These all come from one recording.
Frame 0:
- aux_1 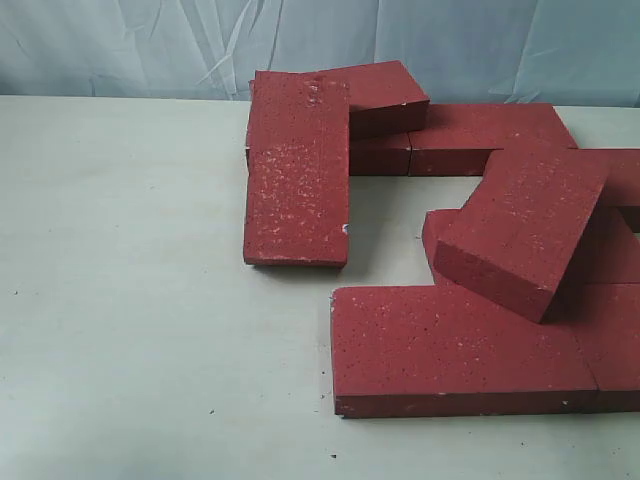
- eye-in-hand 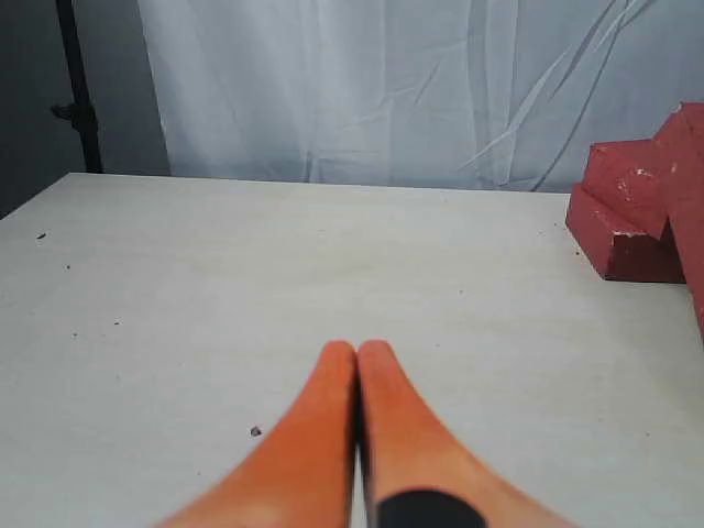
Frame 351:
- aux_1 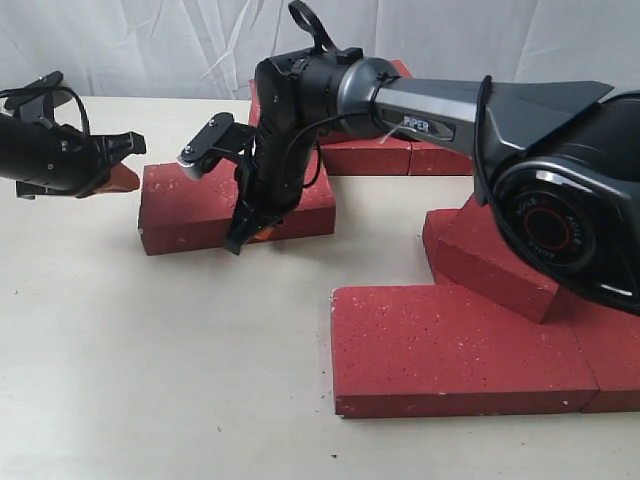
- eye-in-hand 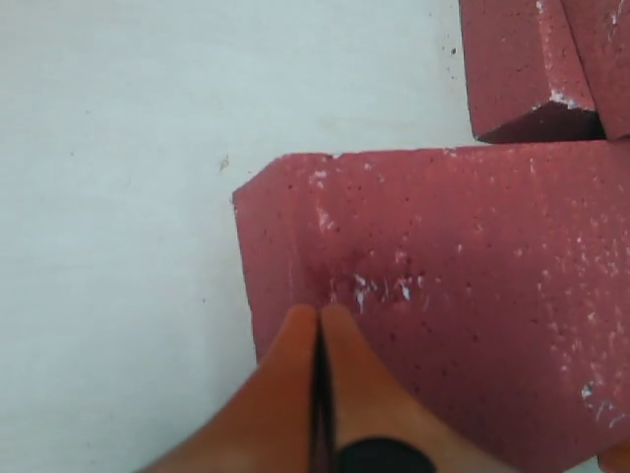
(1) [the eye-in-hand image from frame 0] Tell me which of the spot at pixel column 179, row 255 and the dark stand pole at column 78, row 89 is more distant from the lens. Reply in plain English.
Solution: The dark stand pole at column 78, row 89.
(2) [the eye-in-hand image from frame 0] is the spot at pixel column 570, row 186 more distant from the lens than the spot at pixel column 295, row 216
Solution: yes
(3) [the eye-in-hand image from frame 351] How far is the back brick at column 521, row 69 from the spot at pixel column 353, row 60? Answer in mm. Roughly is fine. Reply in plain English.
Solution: About 79 mm, straight-line.
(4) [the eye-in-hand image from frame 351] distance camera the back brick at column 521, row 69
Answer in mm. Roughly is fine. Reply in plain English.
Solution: 230 mm.
